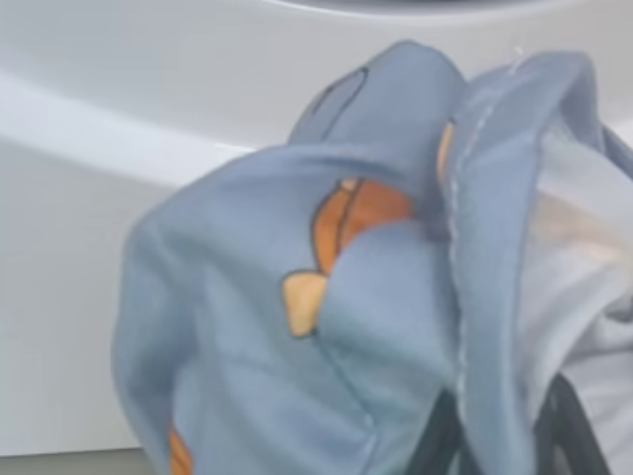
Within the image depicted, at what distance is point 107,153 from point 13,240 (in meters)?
0.059

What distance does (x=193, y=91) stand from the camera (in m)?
0.297

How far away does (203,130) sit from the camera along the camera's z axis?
30.9 cm

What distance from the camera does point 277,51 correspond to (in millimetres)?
285

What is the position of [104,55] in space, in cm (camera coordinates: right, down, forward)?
(-6.6, -5.9, 28.6)

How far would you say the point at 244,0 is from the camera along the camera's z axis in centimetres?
27.1

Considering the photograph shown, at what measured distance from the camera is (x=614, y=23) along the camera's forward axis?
0.272m

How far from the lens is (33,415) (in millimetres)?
443

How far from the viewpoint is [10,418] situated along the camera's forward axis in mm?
444

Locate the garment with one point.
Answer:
(301, 336)

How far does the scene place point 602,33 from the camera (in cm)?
27.5

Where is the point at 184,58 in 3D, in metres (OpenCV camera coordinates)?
(-0.042, -0.059, 0.287)
